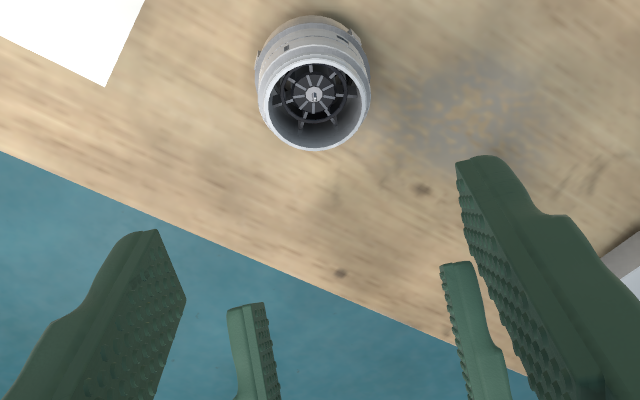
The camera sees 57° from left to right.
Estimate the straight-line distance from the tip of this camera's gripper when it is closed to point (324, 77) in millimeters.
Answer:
106

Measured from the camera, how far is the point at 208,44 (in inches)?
10.49

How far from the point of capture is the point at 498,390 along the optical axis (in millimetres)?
199

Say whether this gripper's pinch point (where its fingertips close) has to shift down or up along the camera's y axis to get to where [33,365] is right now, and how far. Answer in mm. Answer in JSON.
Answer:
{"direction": "down", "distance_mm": 22}

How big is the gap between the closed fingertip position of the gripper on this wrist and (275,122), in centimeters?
10.1

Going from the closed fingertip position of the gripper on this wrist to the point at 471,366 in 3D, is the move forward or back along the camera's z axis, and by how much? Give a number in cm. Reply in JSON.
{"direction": "forward", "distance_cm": 5.6}

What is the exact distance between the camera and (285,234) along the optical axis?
13.12 inches

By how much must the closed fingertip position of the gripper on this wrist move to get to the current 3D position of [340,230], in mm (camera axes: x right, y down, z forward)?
(13, 12, 187)

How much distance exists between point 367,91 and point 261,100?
0.141ft

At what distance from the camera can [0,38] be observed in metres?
0.260

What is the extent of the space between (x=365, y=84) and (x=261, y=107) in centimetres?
4.3

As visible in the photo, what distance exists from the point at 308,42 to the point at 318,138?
41 millimetres

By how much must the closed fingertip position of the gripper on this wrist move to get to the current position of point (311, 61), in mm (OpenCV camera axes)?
(-2, -58, 73)

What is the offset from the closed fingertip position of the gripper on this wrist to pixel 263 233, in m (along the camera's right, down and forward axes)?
(-0.030, 0.013, 0.186)

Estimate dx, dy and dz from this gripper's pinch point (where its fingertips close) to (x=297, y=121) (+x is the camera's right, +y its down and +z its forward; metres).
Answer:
(-0.008, -0.040, 0.111)

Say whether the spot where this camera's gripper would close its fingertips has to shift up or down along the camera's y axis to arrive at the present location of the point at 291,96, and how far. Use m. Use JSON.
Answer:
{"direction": "up", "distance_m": 0.049}

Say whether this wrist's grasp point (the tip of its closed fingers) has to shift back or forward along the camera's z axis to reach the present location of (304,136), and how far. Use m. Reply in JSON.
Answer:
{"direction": "forward", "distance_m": 0.102}

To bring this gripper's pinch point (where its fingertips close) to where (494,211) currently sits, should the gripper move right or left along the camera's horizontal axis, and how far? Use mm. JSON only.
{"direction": "right", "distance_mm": 34}

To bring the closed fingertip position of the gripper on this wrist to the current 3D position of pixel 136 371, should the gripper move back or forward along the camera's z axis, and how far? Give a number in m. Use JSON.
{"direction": "back", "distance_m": 0.032}

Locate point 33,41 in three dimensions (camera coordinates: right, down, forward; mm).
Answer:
(-128, -71, 262)
